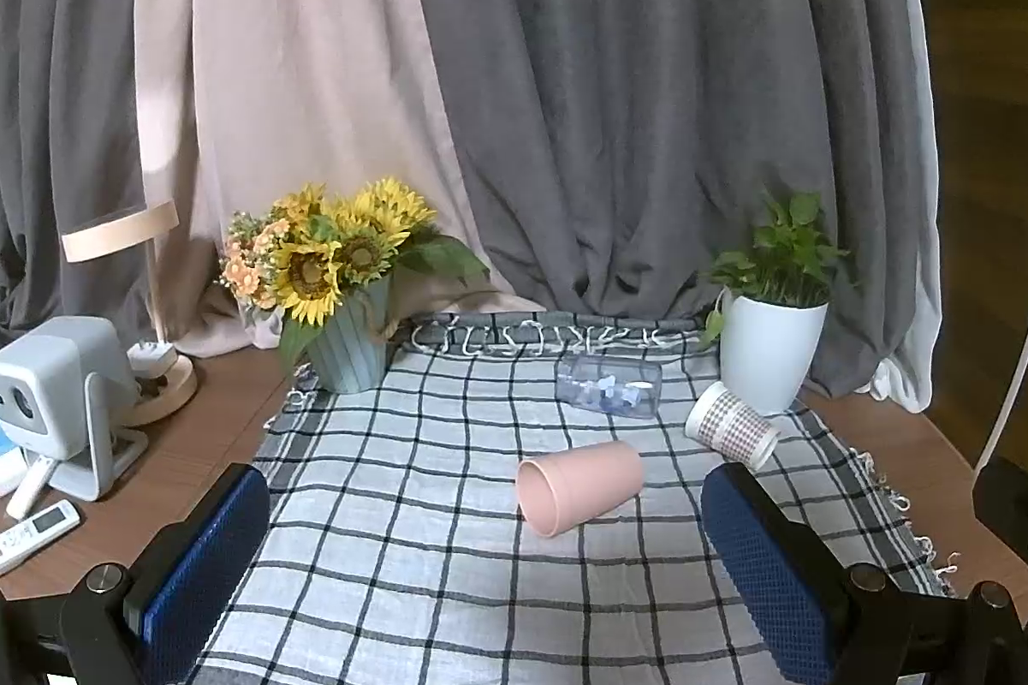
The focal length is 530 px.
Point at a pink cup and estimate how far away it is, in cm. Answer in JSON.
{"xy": [577, 485], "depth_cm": 42.6}
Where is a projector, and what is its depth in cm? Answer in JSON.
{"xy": [56, 401], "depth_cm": 40.5}
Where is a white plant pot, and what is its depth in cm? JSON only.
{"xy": [771, 344], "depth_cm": 54.4}
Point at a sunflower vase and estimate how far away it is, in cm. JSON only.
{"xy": [346, 336], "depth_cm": 64.1}
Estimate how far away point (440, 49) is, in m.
0.66
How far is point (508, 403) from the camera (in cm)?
65.0
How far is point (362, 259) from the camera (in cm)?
56.2
